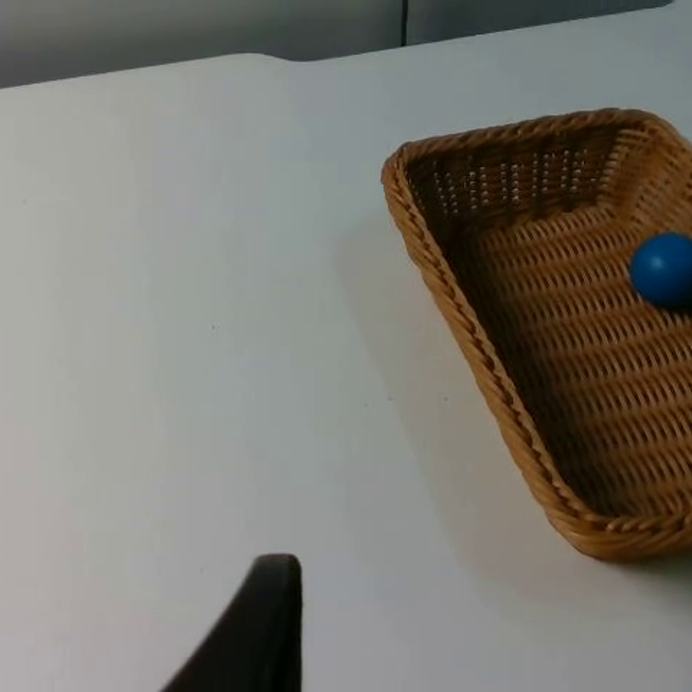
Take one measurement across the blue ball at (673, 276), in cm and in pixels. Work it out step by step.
Physical span ≈ 4.5 cm
Edges: (673, 232), (673, 309)
Span in the image = 309 - 232 = 77 px
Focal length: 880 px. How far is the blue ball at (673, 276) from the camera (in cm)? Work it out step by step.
Distance from the camera = focal length * physical span / span in the image = 880 * 4.5 / 77 = 51.4 cm
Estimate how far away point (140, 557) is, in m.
0.44
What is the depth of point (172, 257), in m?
0.58
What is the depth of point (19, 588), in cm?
42.7
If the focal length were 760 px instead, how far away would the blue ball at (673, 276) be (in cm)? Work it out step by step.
Distance from the camera = focal length * physical span / span in the image = 760 * 4.5 / 77 = 44.4 cm
